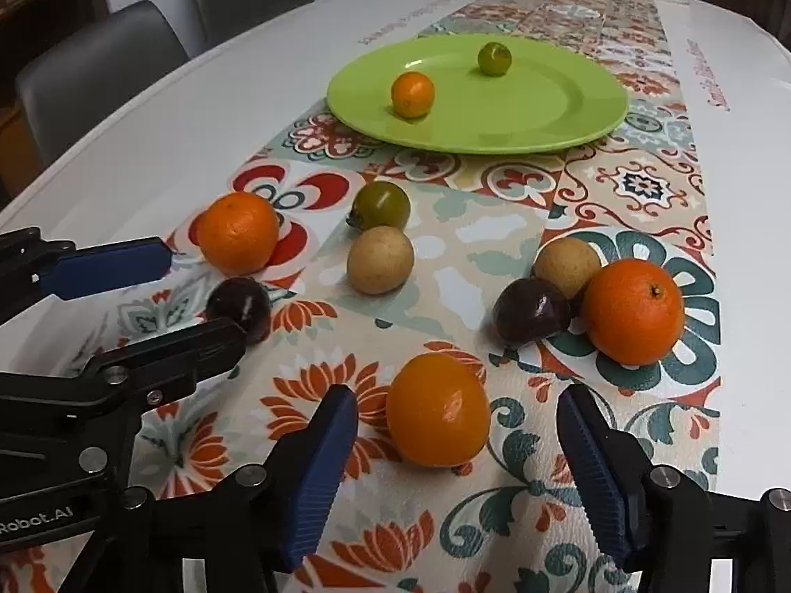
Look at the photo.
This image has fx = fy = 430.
Operator: Looking at the orange at (439, 409), how wide is it? Write numbers in words.
Robot: Thirty-two millimetres
Operator: which of the green plate at (563, 112) and the orange at (439, 409) does the camera see from farther away
Robot: The green plate
Operator: I'd like to know the distance between the orange at (439, 409) and the green plate at (563, 112). Write numbers in words.
Robot: Two hundred thirty-six millimetres
Operator: Which is the more distant of the green fruit at (495, 60) and the dark purple fruit at (241, 307)?
Robot: The green fruit
